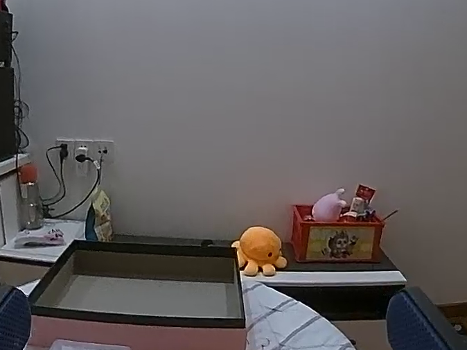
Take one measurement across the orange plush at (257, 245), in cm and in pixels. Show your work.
True size ≈ 17.4 cm
Opposite edges: (252, 227), (266, 276)
Apparent size = √((266 - 252)² + (276 - 227)²) = 51 px
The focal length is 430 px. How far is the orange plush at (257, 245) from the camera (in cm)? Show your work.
Distance from the camera = focal length · true size / apparent size = 430 · 17.4 / 51 = 146.7 cm
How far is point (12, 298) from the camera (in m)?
0.100
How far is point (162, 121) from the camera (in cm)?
165.3
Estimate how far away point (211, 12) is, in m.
1.567
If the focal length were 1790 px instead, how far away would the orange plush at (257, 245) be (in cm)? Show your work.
Distance from the camera = focal length · true size / apparent size = 1790 · 17.4 / 51 = 610.7 cm
